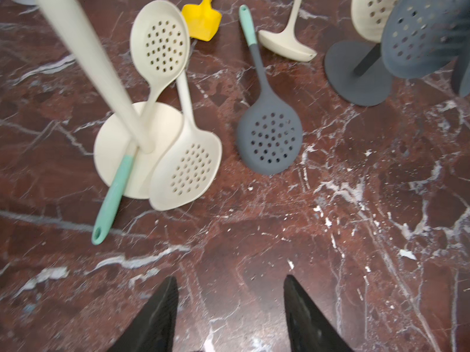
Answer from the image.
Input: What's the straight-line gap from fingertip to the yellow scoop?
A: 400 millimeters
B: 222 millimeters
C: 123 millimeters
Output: A
